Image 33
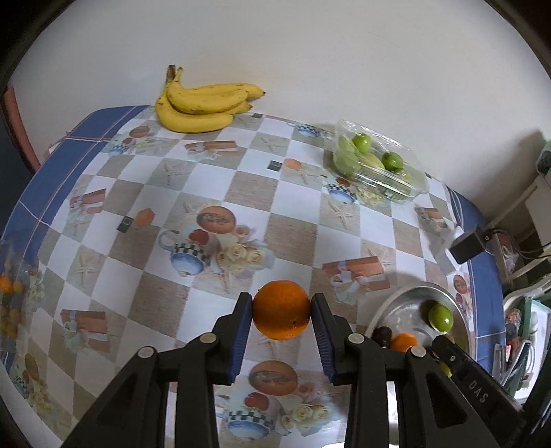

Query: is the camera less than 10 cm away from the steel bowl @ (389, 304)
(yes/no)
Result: no
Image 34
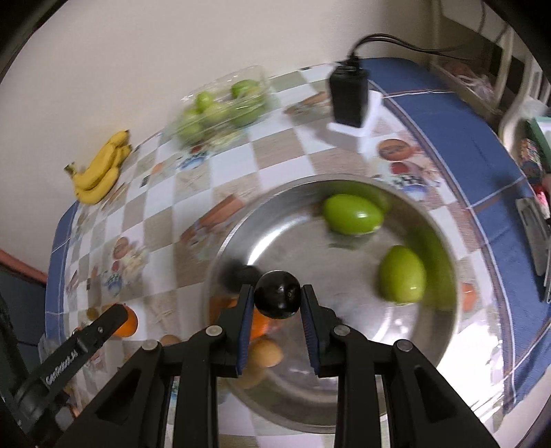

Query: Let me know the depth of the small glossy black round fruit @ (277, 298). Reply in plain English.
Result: It's about 11.3 cm away.
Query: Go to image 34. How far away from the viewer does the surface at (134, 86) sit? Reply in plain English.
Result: Around 28.9 cm.
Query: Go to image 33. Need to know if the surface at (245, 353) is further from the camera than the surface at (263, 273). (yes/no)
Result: no
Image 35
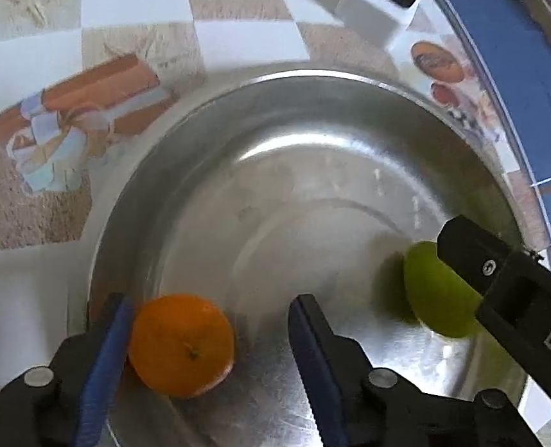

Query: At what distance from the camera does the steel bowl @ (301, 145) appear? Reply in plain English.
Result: Somewhere near 20.2 cm.
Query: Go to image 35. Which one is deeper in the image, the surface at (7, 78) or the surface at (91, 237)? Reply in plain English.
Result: My answer is the surface at (7, 78).
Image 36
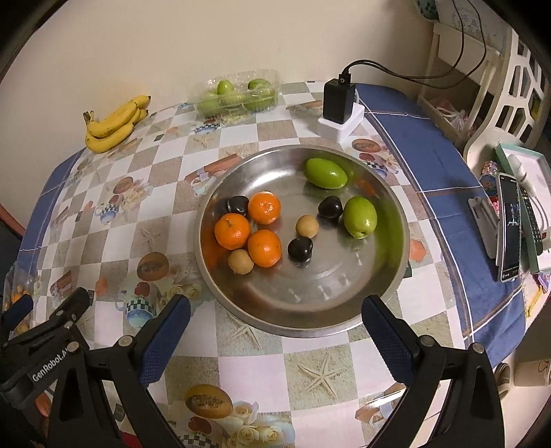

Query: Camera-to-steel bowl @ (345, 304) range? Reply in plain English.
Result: 20.1 cm.
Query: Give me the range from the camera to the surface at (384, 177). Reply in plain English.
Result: 27.5 cm or so.
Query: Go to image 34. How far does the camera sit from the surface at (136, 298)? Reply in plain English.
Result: 25.0 cm, roughly.
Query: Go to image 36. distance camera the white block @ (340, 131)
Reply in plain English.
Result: Its depth is about 29.3 cm.
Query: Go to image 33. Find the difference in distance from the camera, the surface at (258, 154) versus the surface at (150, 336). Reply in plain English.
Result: About 14.8 cm further away.
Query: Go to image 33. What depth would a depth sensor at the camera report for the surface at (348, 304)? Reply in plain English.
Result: 24.4 cm or so.
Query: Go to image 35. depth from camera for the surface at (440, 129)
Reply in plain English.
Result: Close to 20.5 cm.
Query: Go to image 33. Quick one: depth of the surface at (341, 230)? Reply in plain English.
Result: It's roughly 29.0 cm from the lens.
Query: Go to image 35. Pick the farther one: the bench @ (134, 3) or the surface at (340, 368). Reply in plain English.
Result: Farther: the bench @ (134, 3)
